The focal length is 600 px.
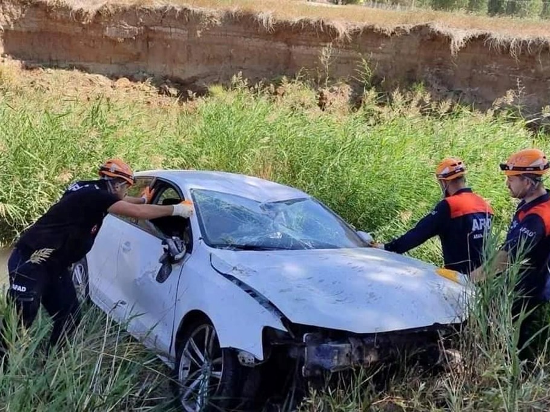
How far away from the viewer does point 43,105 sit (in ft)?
29.5

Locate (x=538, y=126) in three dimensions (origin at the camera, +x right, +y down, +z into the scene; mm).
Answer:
(5329, -1619, 12206)

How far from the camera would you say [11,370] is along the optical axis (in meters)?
2.71

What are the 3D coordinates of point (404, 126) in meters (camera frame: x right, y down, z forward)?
(1.89, -1.17, 8.79)

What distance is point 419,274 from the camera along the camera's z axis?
3.82 m

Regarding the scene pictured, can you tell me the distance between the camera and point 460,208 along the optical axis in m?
4.52

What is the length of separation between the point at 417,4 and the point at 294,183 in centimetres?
2163

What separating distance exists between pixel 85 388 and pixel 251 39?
14.7m

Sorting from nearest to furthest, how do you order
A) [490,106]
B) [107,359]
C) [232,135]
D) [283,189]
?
[107,359] → [283,189] → [232,135] → [490,106]

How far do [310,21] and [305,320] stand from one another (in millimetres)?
13634

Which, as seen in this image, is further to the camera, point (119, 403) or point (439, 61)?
point (439, 61)

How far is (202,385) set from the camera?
339 cm

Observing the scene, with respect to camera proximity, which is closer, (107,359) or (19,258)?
(107,359)

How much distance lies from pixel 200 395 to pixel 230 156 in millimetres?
5243

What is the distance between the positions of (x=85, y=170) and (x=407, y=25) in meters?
10.2

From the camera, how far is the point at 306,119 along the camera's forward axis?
9156mm

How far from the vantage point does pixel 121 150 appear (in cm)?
823

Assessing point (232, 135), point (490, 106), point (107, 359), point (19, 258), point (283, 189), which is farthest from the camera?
point (490, 106)

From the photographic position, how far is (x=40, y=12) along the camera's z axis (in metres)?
16.9

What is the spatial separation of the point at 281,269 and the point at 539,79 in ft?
40.8

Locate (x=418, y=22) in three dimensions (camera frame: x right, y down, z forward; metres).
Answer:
(3.59, -4.60, 15.10)

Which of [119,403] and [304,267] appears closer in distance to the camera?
[119,403]

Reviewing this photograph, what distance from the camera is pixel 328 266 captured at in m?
3.75
